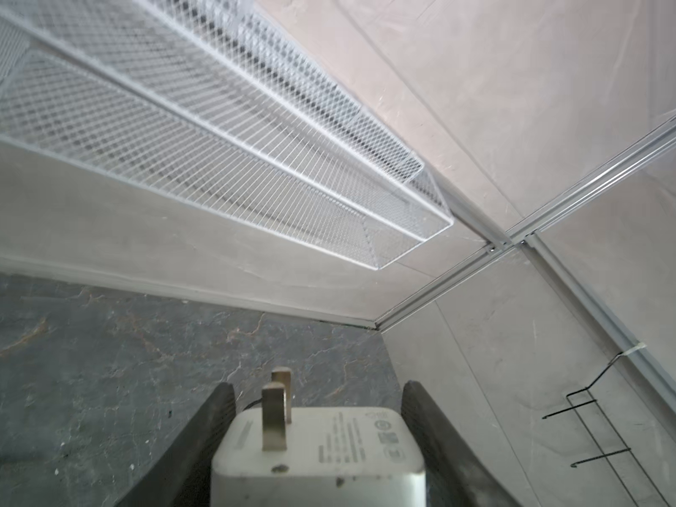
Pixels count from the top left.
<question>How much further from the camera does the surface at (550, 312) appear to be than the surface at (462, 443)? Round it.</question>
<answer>59 cm</answer>
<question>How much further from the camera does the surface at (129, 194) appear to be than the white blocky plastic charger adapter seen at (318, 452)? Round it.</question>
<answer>28 cm</answer>
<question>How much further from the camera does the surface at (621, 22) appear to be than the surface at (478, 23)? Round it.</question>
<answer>6 cm</answer>
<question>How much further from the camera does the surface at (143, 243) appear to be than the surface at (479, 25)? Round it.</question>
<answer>9 cm</answer>
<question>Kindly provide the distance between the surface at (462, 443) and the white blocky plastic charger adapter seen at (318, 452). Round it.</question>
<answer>4 cm</answer>
